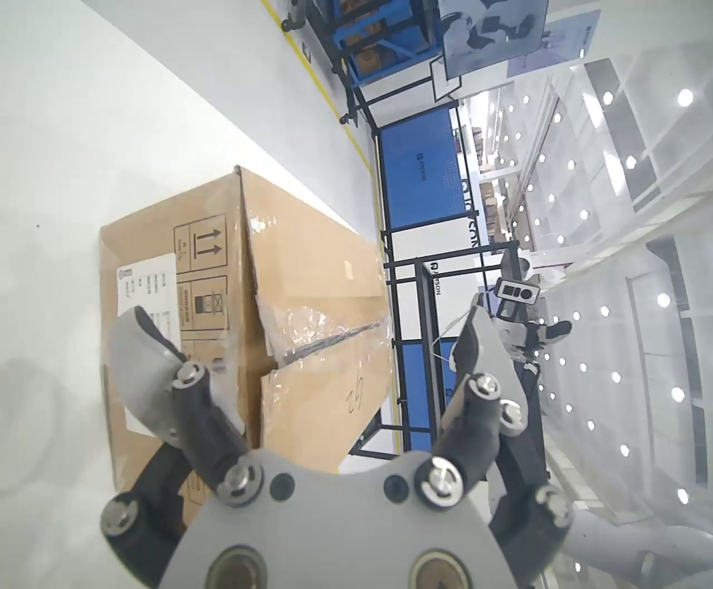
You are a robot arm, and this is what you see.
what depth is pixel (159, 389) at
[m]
Approximately 0.074 m.
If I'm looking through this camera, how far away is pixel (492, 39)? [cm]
Approximately 199.7 cm.
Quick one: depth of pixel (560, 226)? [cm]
Approximately 432.3 cm.
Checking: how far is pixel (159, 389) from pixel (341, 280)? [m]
Approximately 0.205 m.
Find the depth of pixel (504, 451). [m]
Approximately 0.074 m.
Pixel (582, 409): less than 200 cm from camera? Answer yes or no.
No.
